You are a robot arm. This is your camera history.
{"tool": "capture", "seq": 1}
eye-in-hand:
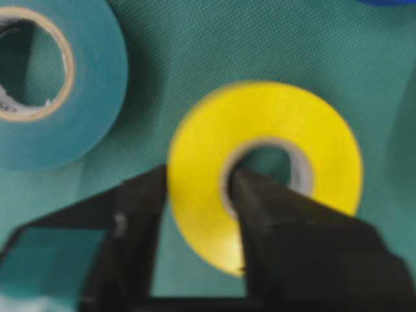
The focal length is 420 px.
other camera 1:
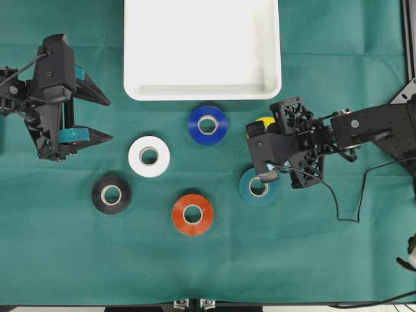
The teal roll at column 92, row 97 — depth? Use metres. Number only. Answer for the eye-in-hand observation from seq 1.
0.144
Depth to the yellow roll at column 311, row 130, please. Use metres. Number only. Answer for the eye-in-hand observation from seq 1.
0.148
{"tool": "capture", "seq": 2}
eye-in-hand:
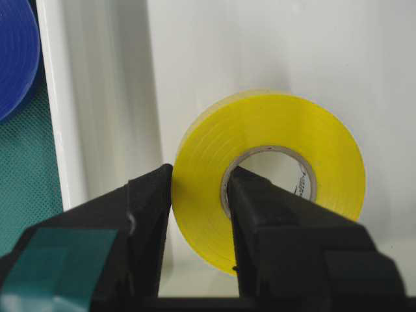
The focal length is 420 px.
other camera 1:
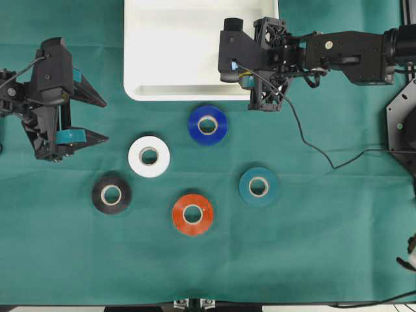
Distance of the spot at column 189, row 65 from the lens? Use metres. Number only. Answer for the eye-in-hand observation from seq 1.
0.163
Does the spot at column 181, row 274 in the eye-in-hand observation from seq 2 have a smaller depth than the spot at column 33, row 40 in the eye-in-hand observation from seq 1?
nope
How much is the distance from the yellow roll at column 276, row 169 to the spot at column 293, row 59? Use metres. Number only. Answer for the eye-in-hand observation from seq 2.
0.057
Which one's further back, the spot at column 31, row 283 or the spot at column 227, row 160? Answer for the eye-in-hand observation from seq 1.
spot at column 227, row 160
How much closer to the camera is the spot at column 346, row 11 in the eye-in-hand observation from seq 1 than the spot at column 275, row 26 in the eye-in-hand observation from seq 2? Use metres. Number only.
0.038
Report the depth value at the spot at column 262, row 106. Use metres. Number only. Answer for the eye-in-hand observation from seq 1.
0.146
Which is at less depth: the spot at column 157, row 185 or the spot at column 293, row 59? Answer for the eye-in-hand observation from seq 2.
spot at column 157, row 185
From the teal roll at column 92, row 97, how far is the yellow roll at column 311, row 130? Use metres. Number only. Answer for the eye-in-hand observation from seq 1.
0.077
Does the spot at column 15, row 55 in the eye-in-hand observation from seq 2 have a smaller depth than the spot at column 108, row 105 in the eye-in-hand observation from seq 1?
nope
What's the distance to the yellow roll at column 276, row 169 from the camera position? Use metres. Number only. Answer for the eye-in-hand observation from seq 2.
0.189
